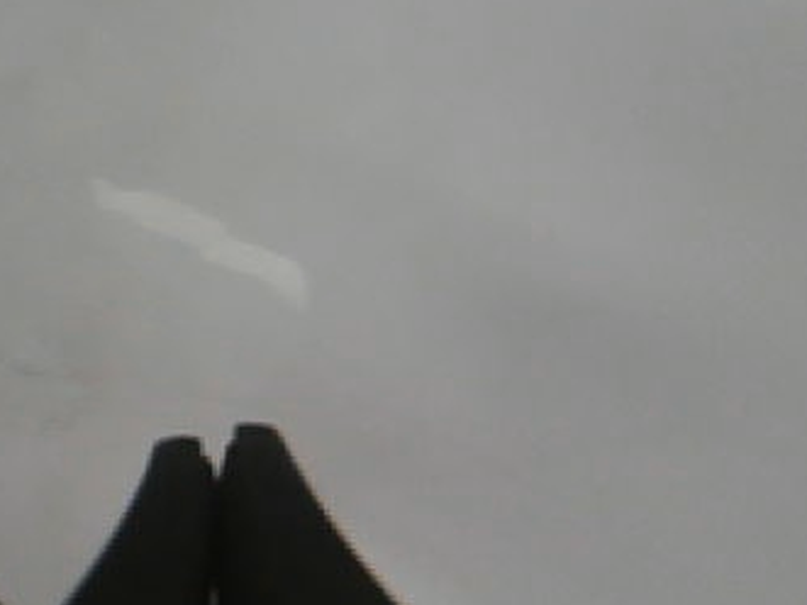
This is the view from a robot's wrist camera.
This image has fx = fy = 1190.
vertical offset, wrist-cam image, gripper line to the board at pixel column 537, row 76 up by 0.014 m
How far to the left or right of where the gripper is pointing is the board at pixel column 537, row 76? right by 0.058 m
